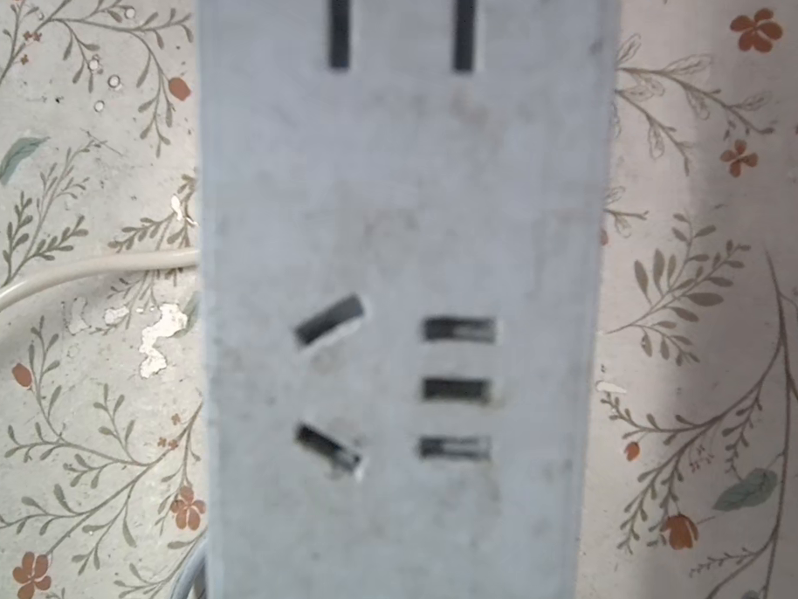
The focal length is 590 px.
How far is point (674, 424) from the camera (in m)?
0.21
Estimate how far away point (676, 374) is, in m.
0.21
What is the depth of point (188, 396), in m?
0.24
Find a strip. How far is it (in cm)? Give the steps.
Position in the image: (396, 224)
Opposite edges: (203, 340), (594, 340)
Apparent size = 594 − 203 = 391 px
Real size ≈ 4.0 cm
Distance from the camera = focal length × real size ÷ apparent size = 590 × 4.0 ÷ 391 = 6.0 cm
